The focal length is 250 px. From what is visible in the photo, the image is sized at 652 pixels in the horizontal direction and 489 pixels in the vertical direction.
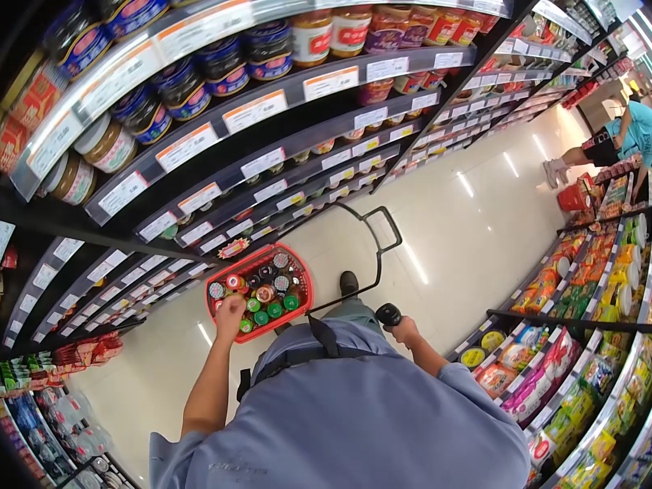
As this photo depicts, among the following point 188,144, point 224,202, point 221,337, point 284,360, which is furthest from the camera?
point 224,202

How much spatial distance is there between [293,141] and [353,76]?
0.629ft

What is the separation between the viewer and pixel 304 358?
1.248ft

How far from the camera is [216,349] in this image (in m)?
0.477

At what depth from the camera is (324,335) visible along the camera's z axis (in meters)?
0.403

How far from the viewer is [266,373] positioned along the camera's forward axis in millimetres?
381

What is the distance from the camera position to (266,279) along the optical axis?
112.6cm

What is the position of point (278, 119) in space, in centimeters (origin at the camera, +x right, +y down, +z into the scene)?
(-8.8, -22.5, 40.8)

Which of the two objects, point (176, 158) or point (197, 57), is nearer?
point (197, 57)

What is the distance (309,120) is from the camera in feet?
1.492

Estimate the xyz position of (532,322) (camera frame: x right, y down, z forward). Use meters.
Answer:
(1.120, 0.433, 0.968)

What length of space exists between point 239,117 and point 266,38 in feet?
0.412

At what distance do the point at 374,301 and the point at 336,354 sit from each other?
1040 mm

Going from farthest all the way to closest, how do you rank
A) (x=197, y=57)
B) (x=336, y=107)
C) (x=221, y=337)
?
(x=221, y=337) → (x=336, y=107) → (x=197, y=57)

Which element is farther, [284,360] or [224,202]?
[224,202]

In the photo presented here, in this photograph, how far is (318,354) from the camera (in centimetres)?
38.4

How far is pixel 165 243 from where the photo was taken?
1.907 ft

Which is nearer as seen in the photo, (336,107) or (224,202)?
(336,107)

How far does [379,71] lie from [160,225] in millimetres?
536

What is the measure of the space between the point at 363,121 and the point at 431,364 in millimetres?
591

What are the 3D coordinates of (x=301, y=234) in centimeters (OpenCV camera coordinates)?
(-13.8, -5.8, 143.2)

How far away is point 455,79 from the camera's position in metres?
0.498

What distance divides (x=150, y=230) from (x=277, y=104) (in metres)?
0.380
